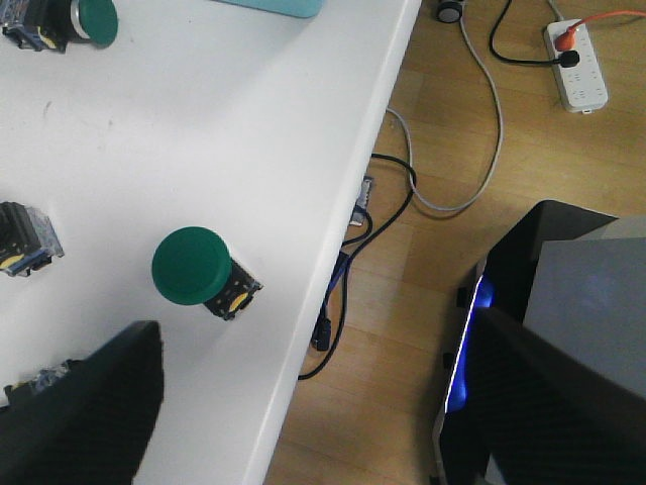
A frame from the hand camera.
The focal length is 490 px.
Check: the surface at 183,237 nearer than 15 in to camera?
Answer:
yep
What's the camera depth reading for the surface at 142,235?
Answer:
12.7 in
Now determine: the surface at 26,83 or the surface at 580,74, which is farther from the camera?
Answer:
the surface at 580,74
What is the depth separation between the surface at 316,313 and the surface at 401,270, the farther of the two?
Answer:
29.5 in
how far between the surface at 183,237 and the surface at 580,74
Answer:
42.0 in
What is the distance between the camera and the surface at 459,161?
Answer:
43.2 in
